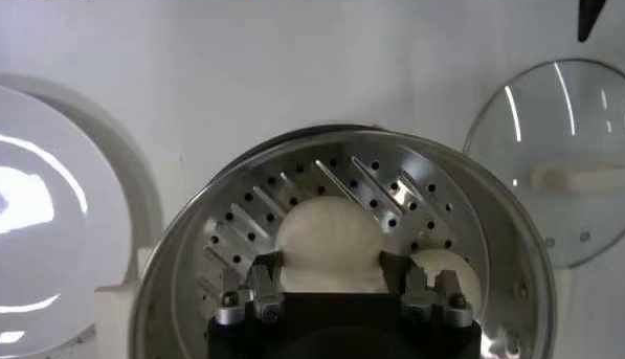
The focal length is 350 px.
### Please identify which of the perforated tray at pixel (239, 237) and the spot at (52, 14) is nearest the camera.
the perforated tray at pixel (239, 237)

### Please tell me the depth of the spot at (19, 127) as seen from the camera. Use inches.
approximately 14.8 in

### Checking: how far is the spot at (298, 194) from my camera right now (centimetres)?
approximately 28.1 cm

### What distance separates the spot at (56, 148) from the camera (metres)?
approximately 0.381 m

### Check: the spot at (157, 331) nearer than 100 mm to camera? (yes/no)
no

